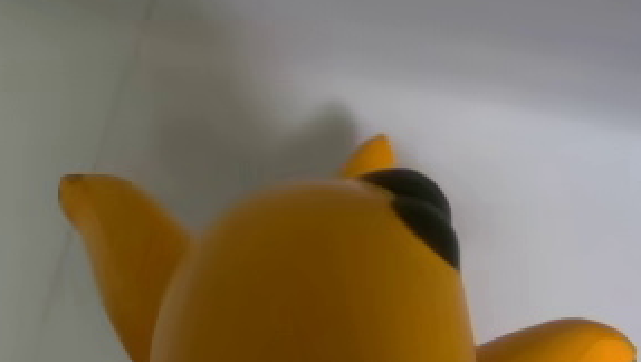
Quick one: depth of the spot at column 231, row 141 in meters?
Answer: 0.207
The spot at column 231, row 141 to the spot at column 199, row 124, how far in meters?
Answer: 0.011
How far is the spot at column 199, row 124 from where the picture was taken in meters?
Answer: 0.209
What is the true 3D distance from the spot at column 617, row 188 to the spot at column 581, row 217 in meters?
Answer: 0.013
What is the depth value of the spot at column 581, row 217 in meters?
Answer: 0.198
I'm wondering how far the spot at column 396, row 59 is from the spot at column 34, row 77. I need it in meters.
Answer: 0.110
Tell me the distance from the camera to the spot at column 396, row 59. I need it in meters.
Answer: 0.213
